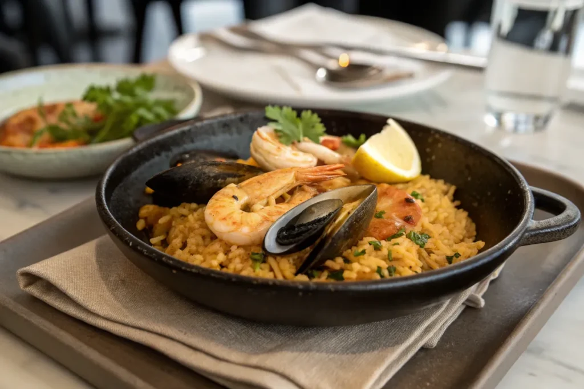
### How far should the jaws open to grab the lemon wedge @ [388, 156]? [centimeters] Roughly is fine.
roughly 4 cm

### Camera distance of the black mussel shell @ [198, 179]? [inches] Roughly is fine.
roughly 18 in

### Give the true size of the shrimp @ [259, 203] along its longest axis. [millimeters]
roughly 76 mm

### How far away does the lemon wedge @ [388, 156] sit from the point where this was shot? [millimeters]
roughly 505 mm

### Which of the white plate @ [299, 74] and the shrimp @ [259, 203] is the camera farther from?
the white plate

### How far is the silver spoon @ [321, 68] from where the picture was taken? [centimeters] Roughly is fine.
roughly 75 cm

